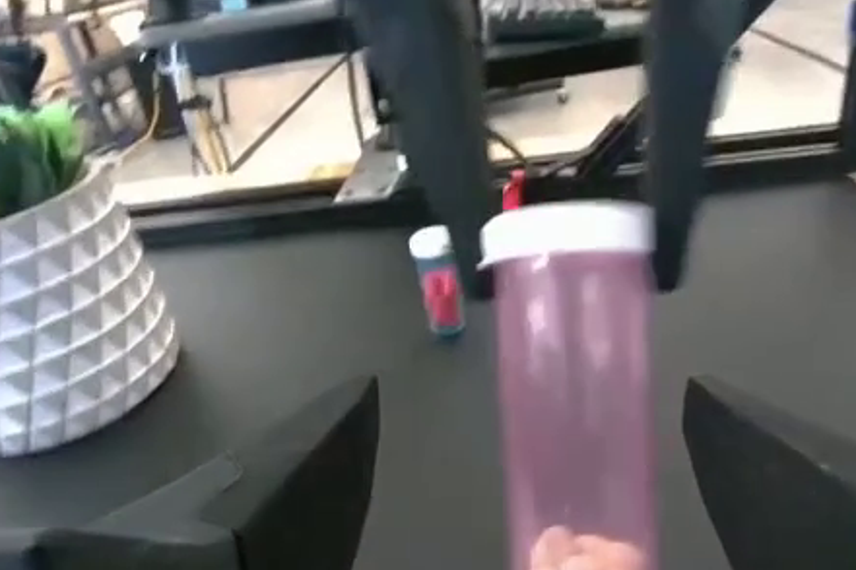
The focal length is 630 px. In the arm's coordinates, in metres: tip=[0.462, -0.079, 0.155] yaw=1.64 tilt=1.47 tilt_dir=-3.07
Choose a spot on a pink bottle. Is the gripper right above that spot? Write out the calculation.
Pink bottle: pixel (569, 249)
Going straight down, the gripper lands at: (535, 402)
Error right in the image ≈ 0.007 m
Error up in the image ≈ -0.003 m
Image right, in the arm's axes = (cos(yaw), sin(yaw)) = (cos(1.64), sin(1.64)) = (-0.069, 0.998)
Image up, in the arm's axes = (-sin(yaw), cos(yaw)) = (-0.998, -0.069)
Move = error right * image right + error up * image up = 0.007 * (-0.069, 0.998) + (-0.003) * (-0.998, -0.069) = (0.003, 0.007) m
Target = tip + move = (0.462, -0.079) + (0.003, 0.007) = (0.465, -0.072) m
Distance to move = sqrt(0.003^2 + 0.007^2) = 0.008 m
Lined up (within 0.02 m)? 0.008 < 0.02, so yes
